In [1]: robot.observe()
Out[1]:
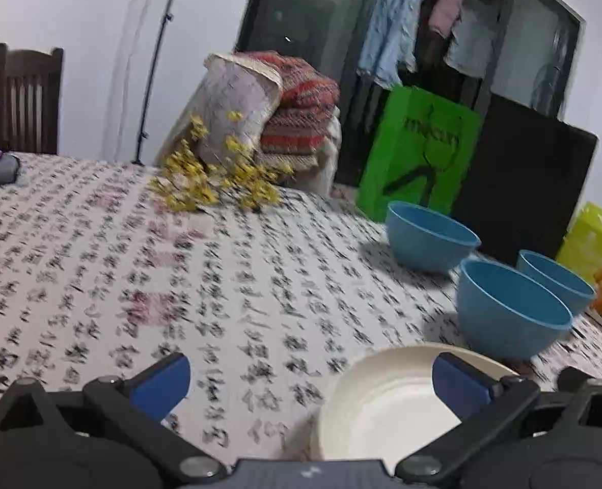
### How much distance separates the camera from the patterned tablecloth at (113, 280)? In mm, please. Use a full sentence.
In camera coordinates, the patterned tablecloth at (113, 280) has a depth of 338 millimeters.

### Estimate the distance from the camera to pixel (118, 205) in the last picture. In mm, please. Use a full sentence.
In camera coordinates, pixel (118, 205) in the last picture has a depth of 505 millimeters.

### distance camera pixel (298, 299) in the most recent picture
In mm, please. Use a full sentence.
The camera is separated from pixel (298, 299) in the most recent picture by 401 millimeters.

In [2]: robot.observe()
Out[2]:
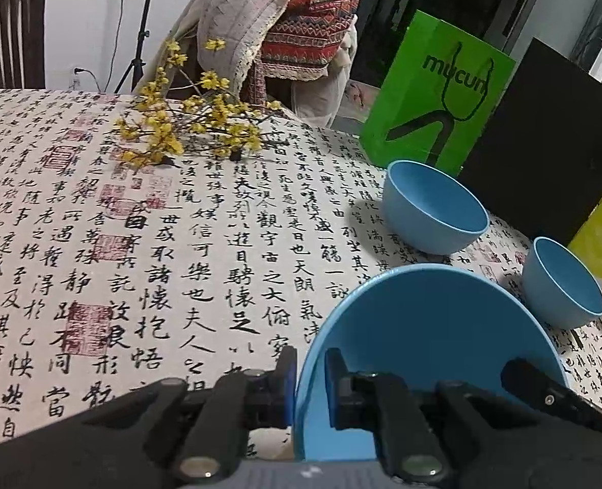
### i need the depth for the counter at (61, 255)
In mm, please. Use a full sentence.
The counter at (61, 255) has a depth from the camera of 312 millimeters.

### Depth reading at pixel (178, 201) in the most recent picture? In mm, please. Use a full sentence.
The depth of pixel (178, 201) in the most recent picture is 421 millimeters.

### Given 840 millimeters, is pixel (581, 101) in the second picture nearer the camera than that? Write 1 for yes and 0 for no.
1

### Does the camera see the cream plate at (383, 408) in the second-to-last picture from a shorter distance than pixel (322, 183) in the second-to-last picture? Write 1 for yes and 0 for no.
1

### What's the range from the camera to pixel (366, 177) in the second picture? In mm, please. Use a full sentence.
The range from the camera to pixel (366, 177) in the second picture is 603 millimeters.

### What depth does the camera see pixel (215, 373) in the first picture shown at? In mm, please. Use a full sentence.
The distance between the camera and pixel (215, 373) in the first picture shown comes out to 267 millimeters.

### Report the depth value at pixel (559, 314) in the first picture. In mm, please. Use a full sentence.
Judging by eye, pixel (559, 314) in the first picture is 381 millimeters from the camera.

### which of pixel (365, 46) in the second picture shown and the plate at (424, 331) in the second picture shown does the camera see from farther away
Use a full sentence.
Of pixel (365, 46) in the second picture shown and the plate at (424, 331) in the second picture shown, the more remote from the camera is pixel (365, 46) in the second picture shown.

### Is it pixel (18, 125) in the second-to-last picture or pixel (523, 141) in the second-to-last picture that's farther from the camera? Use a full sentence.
Given pixel (18, 125) in the second-to-last picture and pixel (523, 141) in the second-to-last picture, the farther one from the lens is pixel (18, 125) in the second-to-last picture.

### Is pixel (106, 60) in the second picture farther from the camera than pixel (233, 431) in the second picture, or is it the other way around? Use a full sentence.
Of pixel (106, 60) in the second picture and pixel (233, 431) in the second picture, the one sitting further away is pixel (106, 60) in the second picture.

